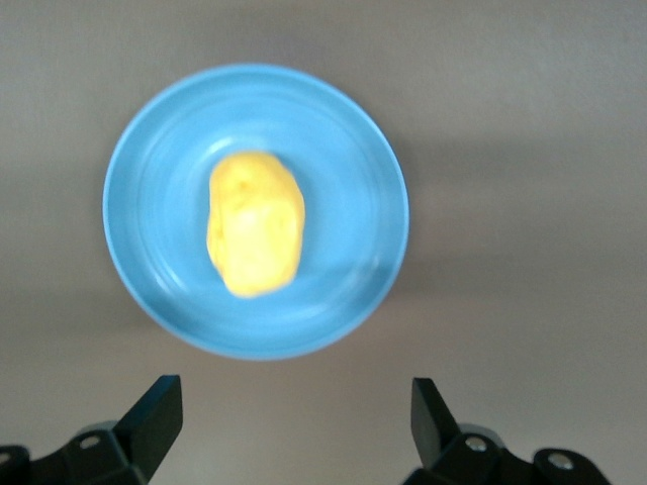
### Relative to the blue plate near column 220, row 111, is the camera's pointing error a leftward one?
No

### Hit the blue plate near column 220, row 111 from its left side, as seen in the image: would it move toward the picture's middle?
Yes

